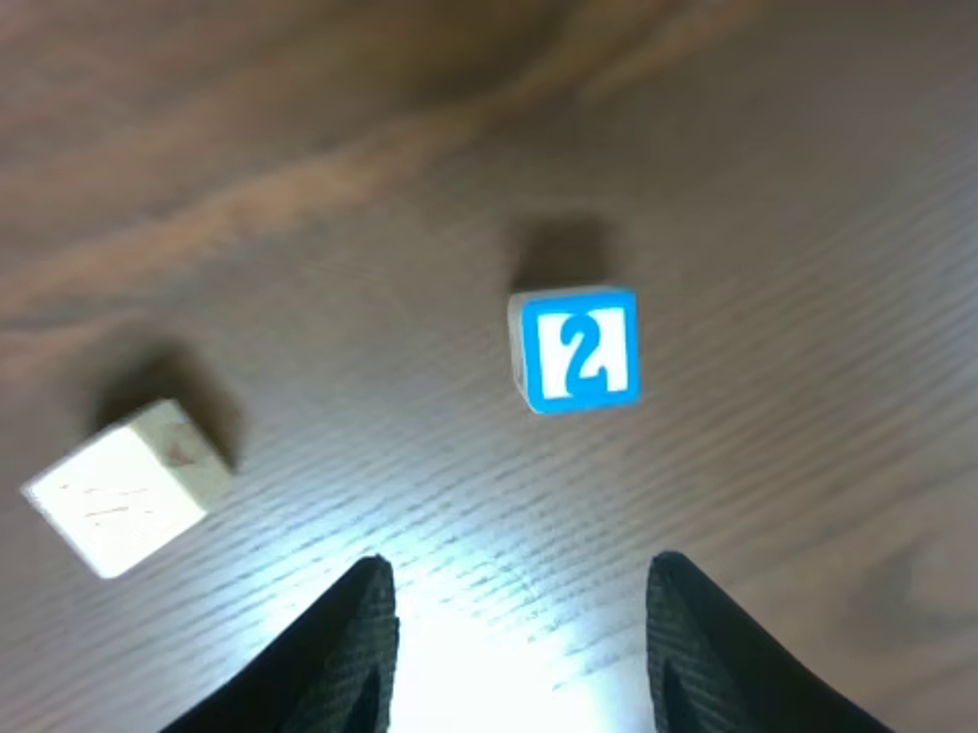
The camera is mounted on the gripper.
I'm wondering whether the blue-edged block @ (571, 324) is less wide than 50 millimeters. (yes/no) yes
Estimate depth: the blue-edged block @ (571, 324). Answer in mm. 169 millimeters
At what distance from the camera does the white block @ (133, 489) appear (mm)? 163 millimeters
what is distance between the blue-edged block @ (571, 324) and the white block @ (133, 489)
Answer in mm. 117 millimeters
